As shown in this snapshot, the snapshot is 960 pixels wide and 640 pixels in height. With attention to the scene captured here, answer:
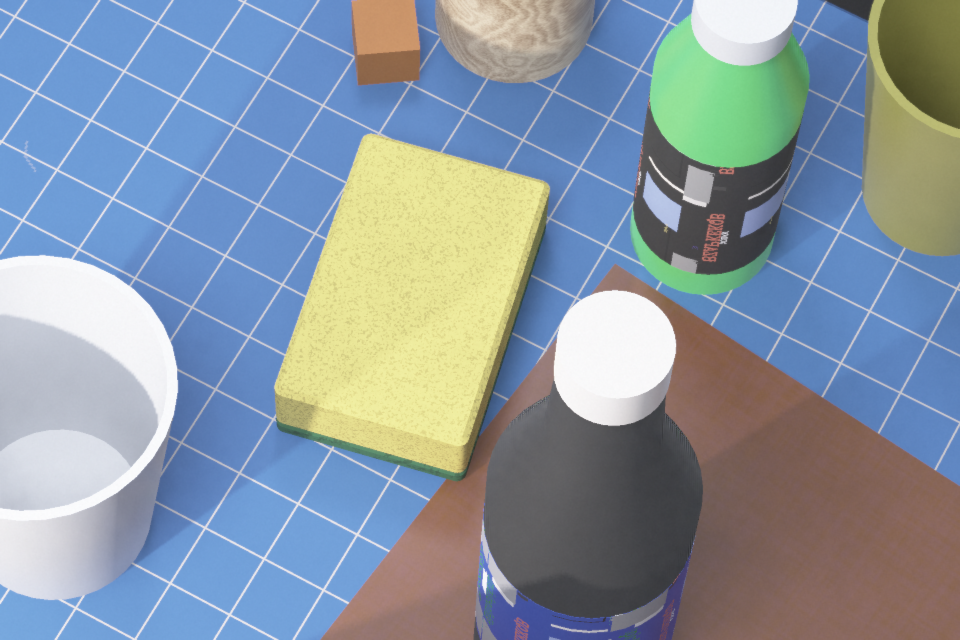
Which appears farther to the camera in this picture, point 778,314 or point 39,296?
point 778,314

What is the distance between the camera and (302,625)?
3.621 ft

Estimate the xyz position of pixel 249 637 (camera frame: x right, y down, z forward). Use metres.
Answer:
(-0.072, 0.099, 1.102)

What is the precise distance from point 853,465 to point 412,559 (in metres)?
0.145

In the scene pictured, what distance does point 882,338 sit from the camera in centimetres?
115.2

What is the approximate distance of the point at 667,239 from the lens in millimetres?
1131

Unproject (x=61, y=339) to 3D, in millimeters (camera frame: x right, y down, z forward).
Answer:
(-128, 6, 1081)

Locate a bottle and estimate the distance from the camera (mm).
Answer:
(718, 144), 1065 mm

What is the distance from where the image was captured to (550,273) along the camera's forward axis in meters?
1.159

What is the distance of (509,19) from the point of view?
3.773 feet

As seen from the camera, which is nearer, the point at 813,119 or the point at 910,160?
the point at 910,160

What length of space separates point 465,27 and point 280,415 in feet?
0.483

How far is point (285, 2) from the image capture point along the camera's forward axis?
3.936ft

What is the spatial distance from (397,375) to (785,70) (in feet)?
0.517

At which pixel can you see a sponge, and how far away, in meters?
(412, 307), 1.117 meters

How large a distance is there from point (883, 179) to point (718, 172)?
78 mm

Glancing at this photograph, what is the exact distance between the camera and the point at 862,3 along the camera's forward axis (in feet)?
5.826

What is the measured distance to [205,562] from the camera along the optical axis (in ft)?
3.648
